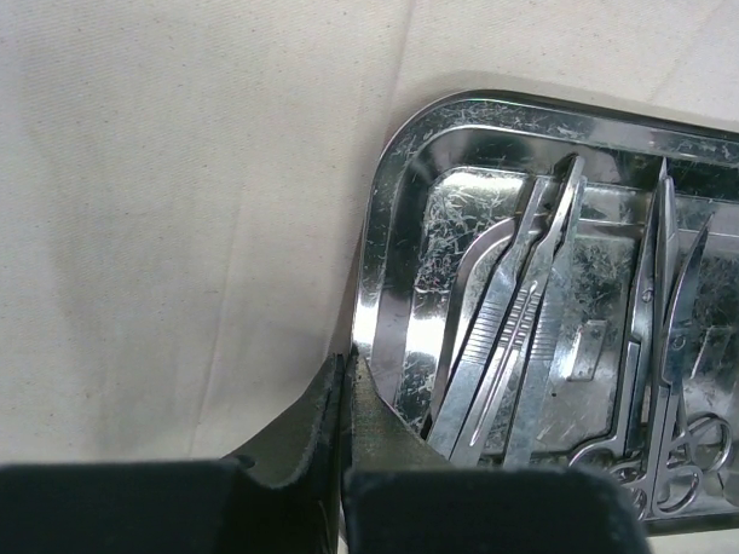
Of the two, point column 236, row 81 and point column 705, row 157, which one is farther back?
point column 705, row 157
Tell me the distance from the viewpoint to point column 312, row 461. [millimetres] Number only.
71
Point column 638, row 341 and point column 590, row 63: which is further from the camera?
point column 638, row 341
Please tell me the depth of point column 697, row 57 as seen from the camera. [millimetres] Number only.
151
